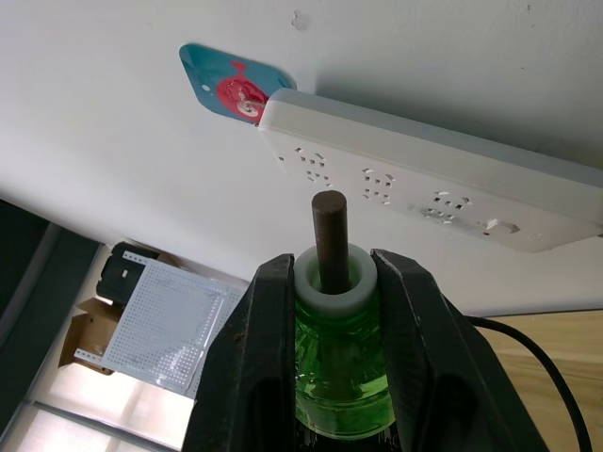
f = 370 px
The white collar at (335, 303) is how far from the camera? Report lengths in meters. Answer: about 0.084 m
Quick one: the spot at pixel (224, 126) nearer the lens than the dark wick rod at (329, 231)? Answer: nope
does the spot at pixel (377, 88) exceed 0.1 m in distance from the camera Answer: yep
Which is nearest the camera out of the spot at pixel (583, 369) and the spot at pixel (325, 185)? Answer: the spot at pixel (325, 185)
The spot at pixel (347, 288) — depth? Report lengths in meters. Answer: about 0.089 m
